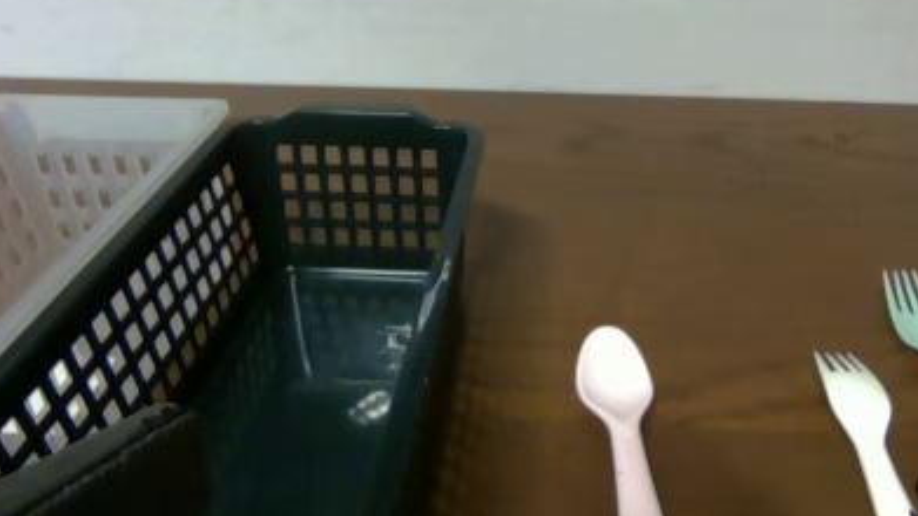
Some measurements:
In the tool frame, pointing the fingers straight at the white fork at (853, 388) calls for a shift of 0.130 m right and 0.146 m down.
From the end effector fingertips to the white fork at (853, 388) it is 0.279 m.
